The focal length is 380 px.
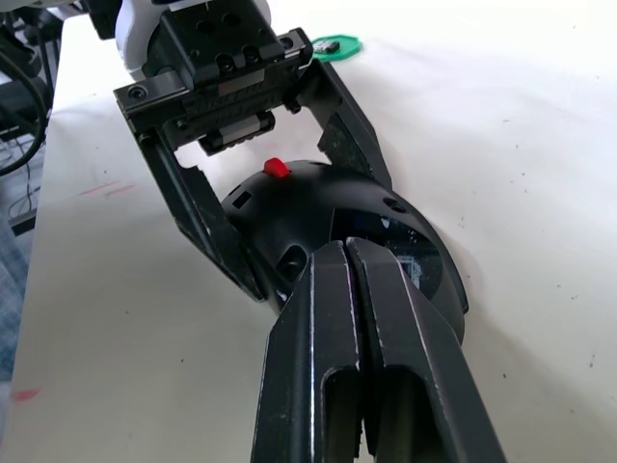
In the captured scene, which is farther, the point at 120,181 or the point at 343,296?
the point at 120,181

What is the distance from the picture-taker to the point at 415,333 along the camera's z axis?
0.061 meters

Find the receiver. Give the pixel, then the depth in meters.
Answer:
[327, 44], 0.320 meters

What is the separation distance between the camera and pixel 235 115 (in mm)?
162

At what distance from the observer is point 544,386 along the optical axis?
0.110 m

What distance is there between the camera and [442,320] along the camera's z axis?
65 millimetres

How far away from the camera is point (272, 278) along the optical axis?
0.122 m

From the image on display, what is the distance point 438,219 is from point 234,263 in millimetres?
87

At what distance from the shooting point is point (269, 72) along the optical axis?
14.9 cm

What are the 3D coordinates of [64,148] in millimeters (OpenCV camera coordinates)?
(-178, -59, 273)

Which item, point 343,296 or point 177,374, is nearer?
point 343,296

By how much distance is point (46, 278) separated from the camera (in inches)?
6.92

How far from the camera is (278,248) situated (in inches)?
4.80

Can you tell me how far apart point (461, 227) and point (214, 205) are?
9.9cm

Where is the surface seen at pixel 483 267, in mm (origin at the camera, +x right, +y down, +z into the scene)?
(65, 14, 141)

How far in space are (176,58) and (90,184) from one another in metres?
0.133

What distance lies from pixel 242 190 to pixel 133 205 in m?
0.090

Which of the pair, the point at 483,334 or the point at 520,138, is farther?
the point at 520,138
